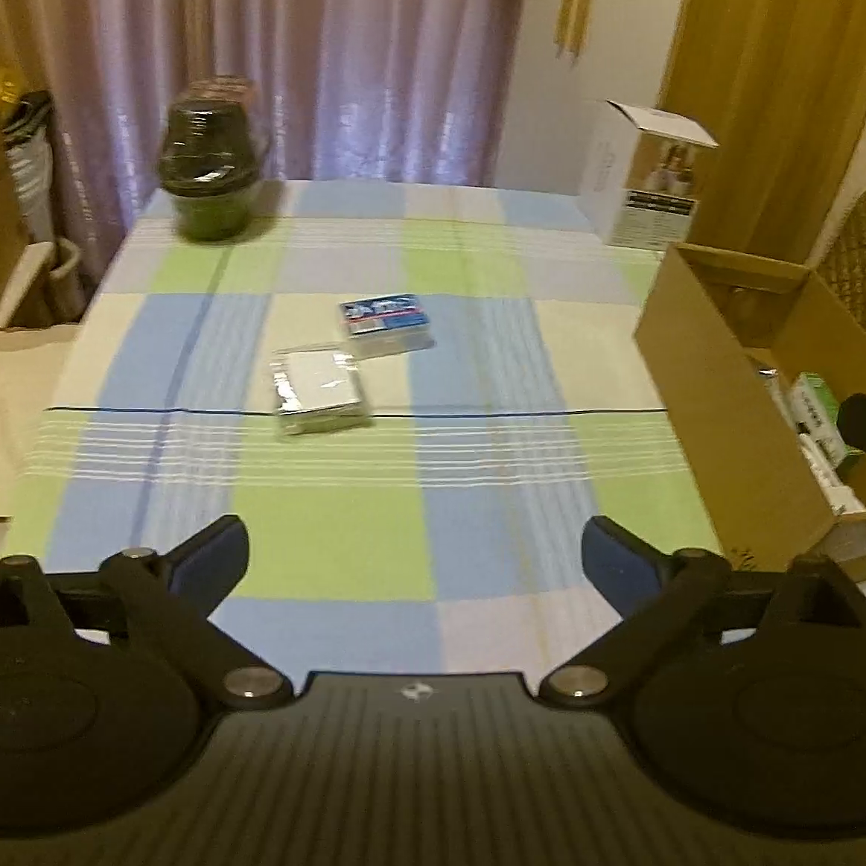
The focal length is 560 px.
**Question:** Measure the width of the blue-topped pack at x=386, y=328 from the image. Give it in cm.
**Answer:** Around 7.9 centimetres

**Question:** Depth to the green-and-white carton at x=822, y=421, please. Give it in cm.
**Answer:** Around 45.6 centimetres

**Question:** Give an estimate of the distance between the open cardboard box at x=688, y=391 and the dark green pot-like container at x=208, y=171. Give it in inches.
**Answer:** Around 21.6 inches

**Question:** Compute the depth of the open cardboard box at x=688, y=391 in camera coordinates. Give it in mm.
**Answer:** Around 473 millimetres

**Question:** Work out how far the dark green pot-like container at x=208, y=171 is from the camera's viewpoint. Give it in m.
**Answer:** Around 0.556 metres

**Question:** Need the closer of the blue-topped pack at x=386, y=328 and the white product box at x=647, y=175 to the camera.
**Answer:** The blue-topped pack

